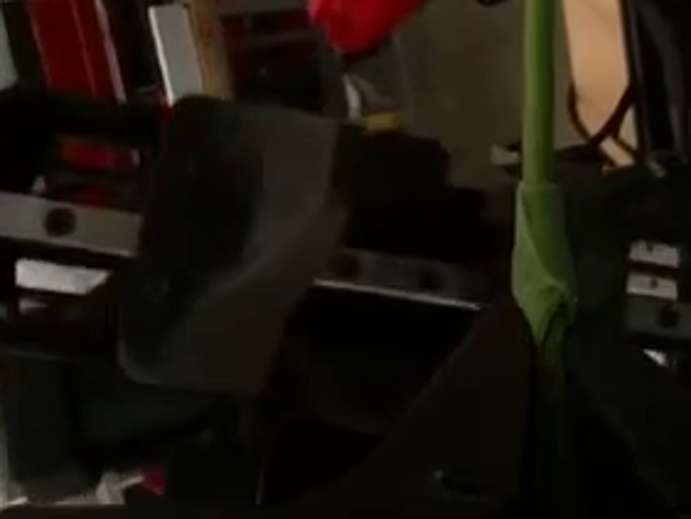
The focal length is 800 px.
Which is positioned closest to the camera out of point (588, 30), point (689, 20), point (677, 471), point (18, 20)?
point (677, 471)

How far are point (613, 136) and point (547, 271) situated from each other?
48.4 centimetres

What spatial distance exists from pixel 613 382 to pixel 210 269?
0.109 metres

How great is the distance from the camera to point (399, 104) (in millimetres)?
2798

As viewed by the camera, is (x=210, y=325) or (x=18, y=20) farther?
(x=18, y=20)

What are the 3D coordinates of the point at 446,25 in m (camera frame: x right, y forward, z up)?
(0.383, 2.960, 0.887)

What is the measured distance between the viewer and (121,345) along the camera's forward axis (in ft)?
0.583

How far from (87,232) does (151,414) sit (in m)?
0.081

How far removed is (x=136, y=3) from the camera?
3702mm

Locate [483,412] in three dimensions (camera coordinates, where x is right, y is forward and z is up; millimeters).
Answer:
(13, 73, -14)

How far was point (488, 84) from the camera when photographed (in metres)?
2.717

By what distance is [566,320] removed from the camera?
3.74 inches

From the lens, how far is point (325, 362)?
0.204 m

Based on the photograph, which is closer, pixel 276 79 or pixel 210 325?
pixel 210 325

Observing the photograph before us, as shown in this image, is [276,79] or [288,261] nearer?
[288,261]

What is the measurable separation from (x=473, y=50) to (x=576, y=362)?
2818mm

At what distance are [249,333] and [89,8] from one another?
12.703ft

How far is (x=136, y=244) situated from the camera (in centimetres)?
18.8

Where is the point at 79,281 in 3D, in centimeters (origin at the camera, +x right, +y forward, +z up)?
(-5.9, 19.6, -0.5)

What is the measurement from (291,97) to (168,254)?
2.964 m

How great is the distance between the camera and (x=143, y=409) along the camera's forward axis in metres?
0.252

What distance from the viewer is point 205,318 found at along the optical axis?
17.4 centimetres

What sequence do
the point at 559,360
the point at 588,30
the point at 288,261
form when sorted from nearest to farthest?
the point at 559,360, the point at 288,261, the point at 588,30
